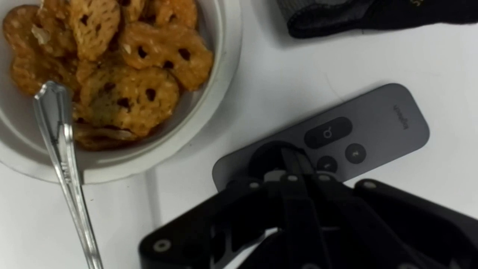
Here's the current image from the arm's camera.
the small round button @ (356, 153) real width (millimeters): 13
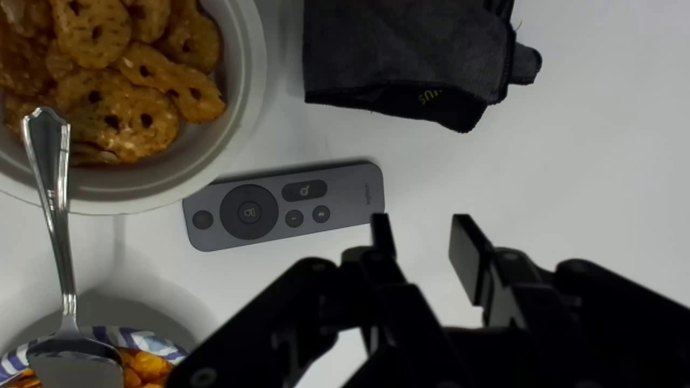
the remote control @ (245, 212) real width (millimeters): 45
